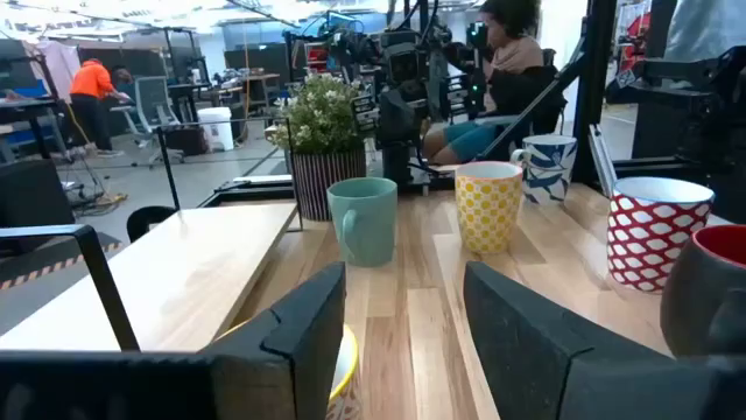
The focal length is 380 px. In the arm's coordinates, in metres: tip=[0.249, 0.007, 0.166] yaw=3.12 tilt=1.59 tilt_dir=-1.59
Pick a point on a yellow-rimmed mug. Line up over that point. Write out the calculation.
Yellow-rimmed mug: pixel (487, 180)
Where the gripper would land: below the picture
Error right in the picture ≈ 0.119 m
Error up in the picture ≈ 0.349 m
Picture right, in the arm's axes = (cos(yaw), sin(yaw)) = (cos(3.12), sin(3.12)) = (-1.000, 0.022)
Picture up, in the arm's axes = (-sin(yaw), cos(yaw)) = (-0.022, -1.000)
Move = error right × picture right + error up × picture up = 0.119 × (-1.000, 0.022) + 0.349 × (-0.022, -1.000) = (-0.127, -0.346) m
Target = tip + move = (0.249, 0.007) + (-0.127, -0.346) = (0.122, -0.339) m
Length of the move = √((-0.127)² + (-0.346)²) = 0.369 m
Lined up before moving (within 0.02 m)? 0.369 ≥ 0.02, so no
